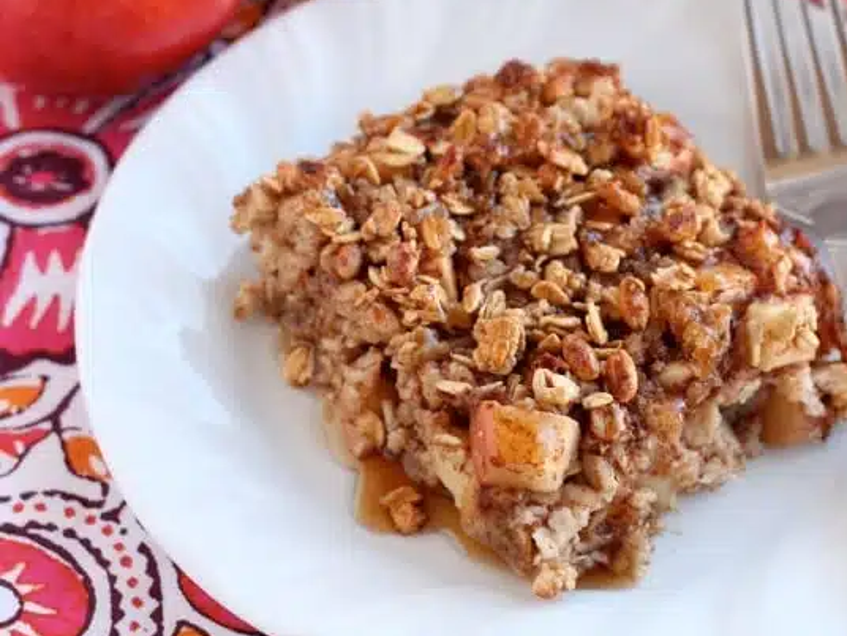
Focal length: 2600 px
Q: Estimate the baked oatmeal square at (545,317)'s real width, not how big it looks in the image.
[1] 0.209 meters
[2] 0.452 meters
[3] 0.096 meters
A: 3
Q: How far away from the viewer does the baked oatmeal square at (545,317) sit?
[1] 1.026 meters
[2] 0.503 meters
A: 2
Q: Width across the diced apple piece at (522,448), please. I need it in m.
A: 0.019 meters
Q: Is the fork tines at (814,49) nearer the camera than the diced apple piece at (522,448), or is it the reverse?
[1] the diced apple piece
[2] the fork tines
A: 1
